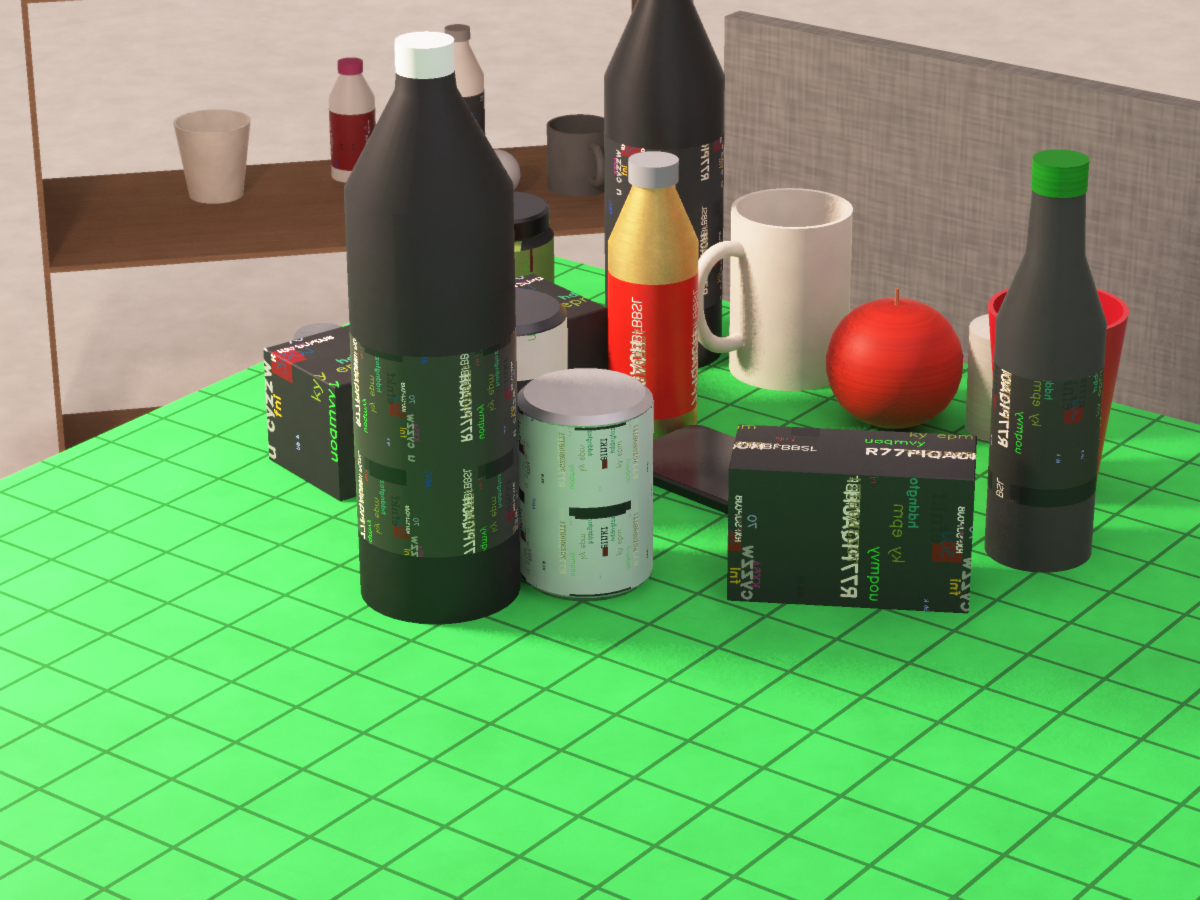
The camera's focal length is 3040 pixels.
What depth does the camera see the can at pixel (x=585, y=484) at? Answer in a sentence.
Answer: The can at pixel (x=585, y=484) lies at roughly 1.62 m from the camera.
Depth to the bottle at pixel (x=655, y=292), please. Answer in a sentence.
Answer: Relative to the camera, the bottle at pixel (x=655, y=292) sits at a depth of 1.81 m.
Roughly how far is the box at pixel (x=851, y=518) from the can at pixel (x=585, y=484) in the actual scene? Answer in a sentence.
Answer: The 3D distance between the box at pixel (x=851, y=518) and the can at pixel (x=585, y=484) comes to 0.14 m.
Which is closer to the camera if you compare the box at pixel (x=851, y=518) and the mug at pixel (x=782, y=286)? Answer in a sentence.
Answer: Between the box at pixel (x=851, y=518) and the mug at pixel (x=782, y=286), the one that comes first in depth is the box.
